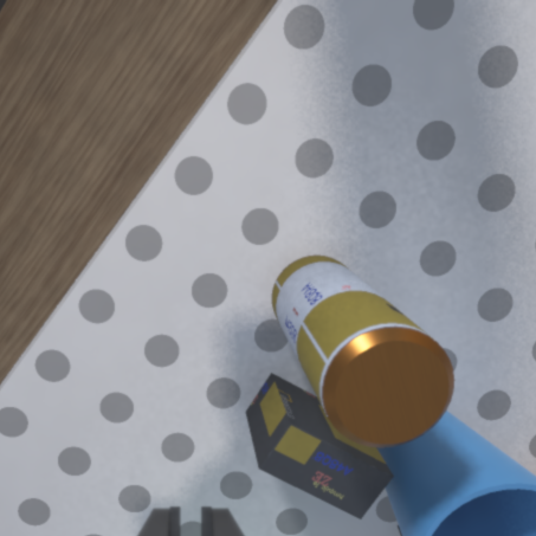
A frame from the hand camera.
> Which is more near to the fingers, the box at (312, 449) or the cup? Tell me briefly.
The box is the nearer one.
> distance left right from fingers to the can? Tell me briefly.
It comes to 6.6 cm to the right.
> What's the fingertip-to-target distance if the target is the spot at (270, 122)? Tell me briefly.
24.9 cm.
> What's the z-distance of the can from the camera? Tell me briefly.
Maybe 21.1 cm.
